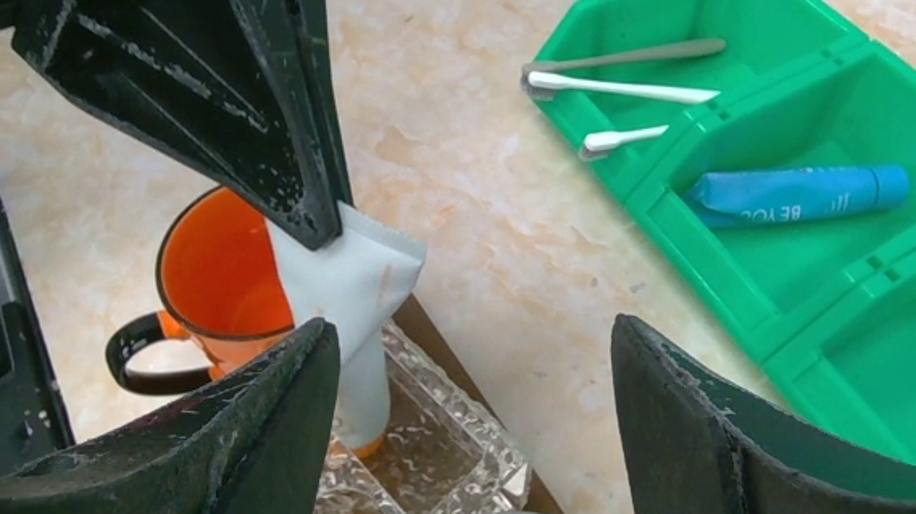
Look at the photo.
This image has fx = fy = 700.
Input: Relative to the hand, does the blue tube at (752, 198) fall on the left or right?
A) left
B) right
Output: B
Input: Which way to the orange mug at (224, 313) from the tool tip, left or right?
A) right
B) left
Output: B
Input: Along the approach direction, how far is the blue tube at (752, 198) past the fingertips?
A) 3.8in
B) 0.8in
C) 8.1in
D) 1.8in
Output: C
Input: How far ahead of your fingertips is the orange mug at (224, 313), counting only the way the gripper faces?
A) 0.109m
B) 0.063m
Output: A
